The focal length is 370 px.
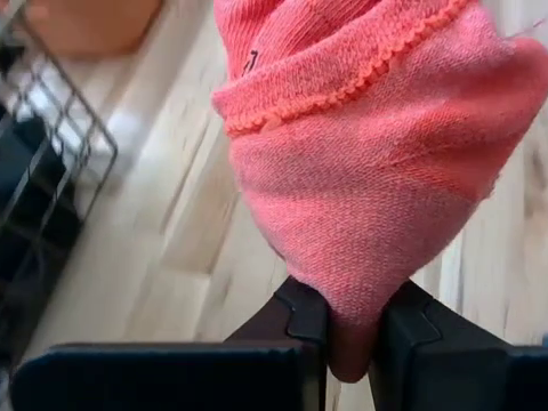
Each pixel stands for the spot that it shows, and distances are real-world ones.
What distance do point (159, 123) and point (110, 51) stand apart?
110mm

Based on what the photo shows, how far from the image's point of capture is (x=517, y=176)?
0.715ft

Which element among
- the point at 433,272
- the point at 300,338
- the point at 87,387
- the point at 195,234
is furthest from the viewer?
the point at 195,234

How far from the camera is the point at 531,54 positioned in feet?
0.218

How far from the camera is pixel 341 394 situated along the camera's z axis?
0.186m

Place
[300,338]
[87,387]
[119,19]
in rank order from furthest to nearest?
[119,19], [300,338], [87,387]

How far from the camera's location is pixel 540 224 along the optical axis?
20.1cm

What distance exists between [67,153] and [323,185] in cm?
29.1

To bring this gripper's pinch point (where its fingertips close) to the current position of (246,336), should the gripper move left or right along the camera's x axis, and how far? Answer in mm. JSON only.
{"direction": "left", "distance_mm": 25}

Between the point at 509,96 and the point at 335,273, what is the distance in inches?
1.90

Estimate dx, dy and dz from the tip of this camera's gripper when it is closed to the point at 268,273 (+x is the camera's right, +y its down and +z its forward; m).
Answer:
(-0.023, 0.021, 0.118)

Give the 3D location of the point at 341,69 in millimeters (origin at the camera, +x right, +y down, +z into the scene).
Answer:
(13, -26, 70)

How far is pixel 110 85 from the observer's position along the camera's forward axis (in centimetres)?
34.4

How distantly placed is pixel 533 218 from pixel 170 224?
0.230 meters

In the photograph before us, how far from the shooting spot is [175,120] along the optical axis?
0.305 metres

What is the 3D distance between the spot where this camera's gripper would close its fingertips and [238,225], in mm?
145

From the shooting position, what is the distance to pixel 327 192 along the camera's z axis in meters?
0.073

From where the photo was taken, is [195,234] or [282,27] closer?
[282,27]

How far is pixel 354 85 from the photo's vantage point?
6.9 cm

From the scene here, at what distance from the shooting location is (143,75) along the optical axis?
340 mm

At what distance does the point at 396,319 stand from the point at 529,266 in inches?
6.92

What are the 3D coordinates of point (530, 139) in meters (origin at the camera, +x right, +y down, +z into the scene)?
(0.168, -0.043, 0.227)

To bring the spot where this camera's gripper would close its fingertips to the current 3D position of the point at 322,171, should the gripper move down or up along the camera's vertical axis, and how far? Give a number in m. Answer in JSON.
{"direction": "up", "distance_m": 0.027}

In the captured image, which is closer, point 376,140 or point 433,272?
point 376,140

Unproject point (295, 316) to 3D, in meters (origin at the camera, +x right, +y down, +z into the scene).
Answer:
(0.004, 0.020, 0.067)

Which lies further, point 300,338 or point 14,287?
point 14,287
